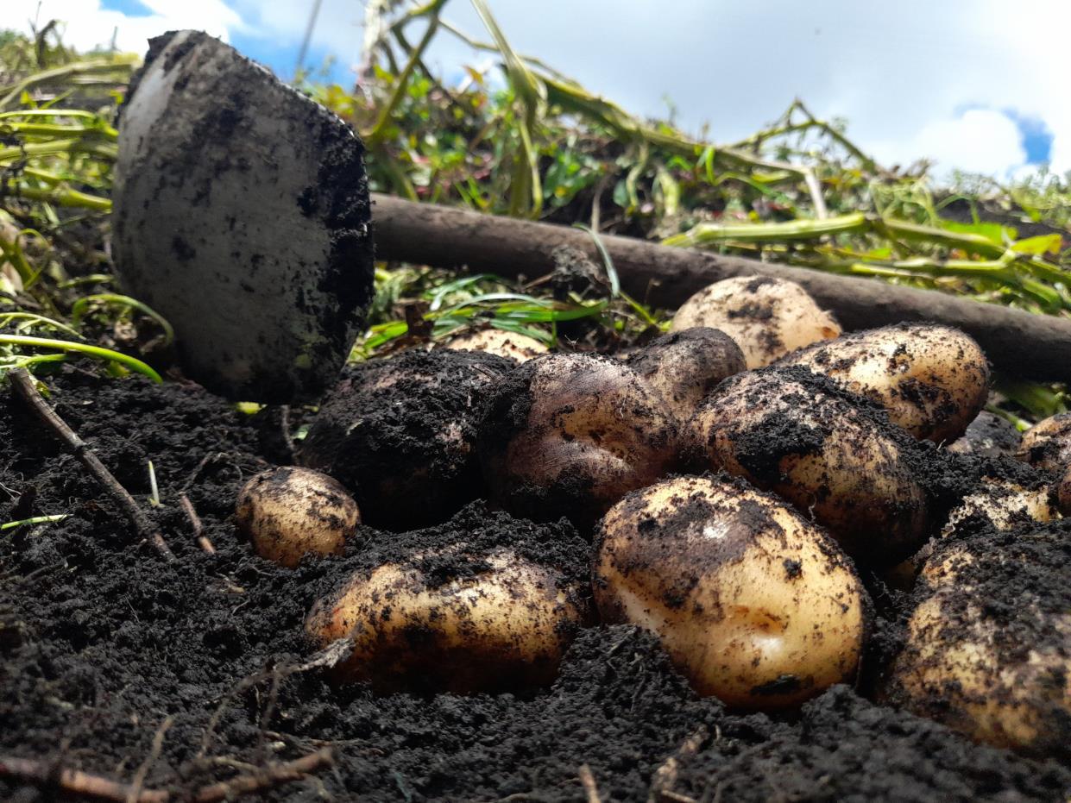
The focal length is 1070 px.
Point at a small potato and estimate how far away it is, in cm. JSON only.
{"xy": [451, 625], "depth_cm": 32.2}
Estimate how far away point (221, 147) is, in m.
0.465
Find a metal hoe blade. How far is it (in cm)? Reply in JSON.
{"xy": [241, 221], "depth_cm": 46.7}
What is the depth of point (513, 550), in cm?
34.5
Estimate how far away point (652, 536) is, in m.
0.322
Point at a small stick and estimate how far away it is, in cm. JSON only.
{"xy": [87, 458], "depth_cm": 37.1}
